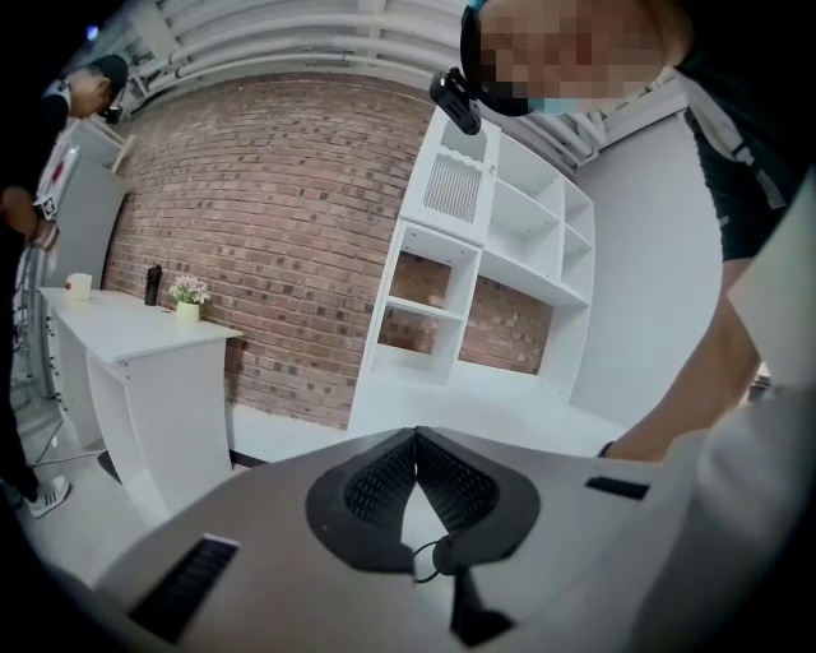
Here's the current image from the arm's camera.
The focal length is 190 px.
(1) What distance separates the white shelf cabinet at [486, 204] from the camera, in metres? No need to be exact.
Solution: 0.58 metres.
